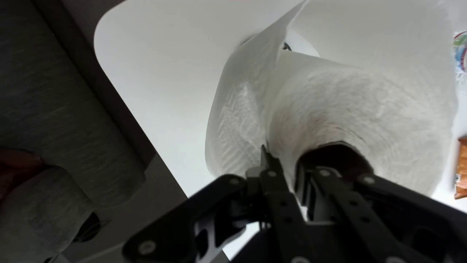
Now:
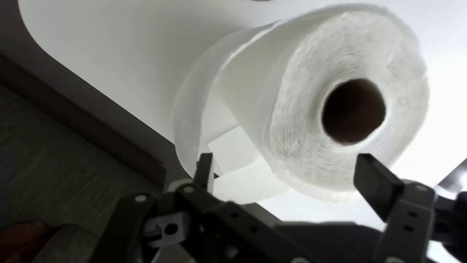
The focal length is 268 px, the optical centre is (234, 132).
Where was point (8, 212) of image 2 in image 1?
[19, 139]
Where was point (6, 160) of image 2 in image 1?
[35, 101]
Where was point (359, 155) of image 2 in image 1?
moved
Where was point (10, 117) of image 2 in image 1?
[52, 69]
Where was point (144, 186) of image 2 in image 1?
[131, 162]
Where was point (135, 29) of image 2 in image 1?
[165, 76]
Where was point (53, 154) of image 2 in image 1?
[71, 110]
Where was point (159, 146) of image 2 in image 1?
hidden
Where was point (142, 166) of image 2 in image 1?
[137, 143]
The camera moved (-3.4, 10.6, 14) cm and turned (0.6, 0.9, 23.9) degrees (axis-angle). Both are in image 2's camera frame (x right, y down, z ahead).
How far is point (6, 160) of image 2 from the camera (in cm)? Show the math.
In image 1: (35, 101)
Lens distortion: small
With the camera's turn undone = (35, 101) rotated by (-0.6, -0.9, -23.9) degrees = (34, 189)
Parallax in y = 189 - 160 = 29 px
Pixels from centre = 189 - 132 = 57 px
Depth = (focal length * move down - pixels from centre * move ahead) / parallax = (268 * 10.6 - 57 * 14) / 29 = (2840.8 - 798) / 29 = 2042.8 / 29 = 70.4 cm
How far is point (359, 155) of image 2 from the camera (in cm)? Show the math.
In image 1: it moved, so can't triangulate
Estimated depth ≈ 15.4 cm
